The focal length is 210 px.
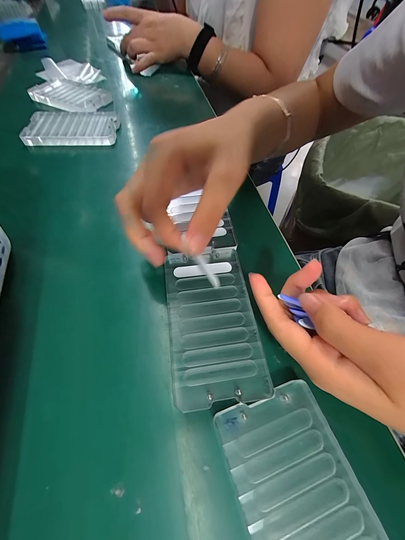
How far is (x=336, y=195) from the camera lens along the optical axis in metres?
0.445

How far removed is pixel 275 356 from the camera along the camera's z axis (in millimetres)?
168

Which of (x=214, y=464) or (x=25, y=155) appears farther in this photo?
(x=25, y=155)

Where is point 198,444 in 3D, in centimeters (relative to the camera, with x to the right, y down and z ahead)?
(-0.3, 11.4, 13.9)

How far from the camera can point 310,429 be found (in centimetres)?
13.6

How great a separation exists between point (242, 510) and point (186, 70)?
653mm

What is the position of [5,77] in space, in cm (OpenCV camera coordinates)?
(-37.8, -37.1, 41.1)

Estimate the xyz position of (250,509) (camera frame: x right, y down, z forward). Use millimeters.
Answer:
(28, 137, 122)

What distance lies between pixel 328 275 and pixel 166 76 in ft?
1.564

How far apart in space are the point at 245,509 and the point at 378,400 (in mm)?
98

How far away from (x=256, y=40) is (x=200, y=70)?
4.58 inches

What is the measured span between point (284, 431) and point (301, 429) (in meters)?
0.011

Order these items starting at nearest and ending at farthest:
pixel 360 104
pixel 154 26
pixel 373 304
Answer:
pixel 360 104 < pixel 373 304 < pixel 154 26

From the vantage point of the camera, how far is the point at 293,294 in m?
0.155

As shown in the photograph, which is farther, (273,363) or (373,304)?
(373,304)

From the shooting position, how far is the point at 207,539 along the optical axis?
0.118 metres

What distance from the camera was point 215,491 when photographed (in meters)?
0.128

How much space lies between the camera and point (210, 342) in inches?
6.35

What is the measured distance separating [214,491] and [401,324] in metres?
0.267

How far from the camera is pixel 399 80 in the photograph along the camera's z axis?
0.667 ft

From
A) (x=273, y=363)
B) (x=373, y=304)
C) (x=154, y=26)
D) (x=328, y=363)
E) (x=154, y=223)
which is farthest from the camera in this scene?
(x=154, y=26)

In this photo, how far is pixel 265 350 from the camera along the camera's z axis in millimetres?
171
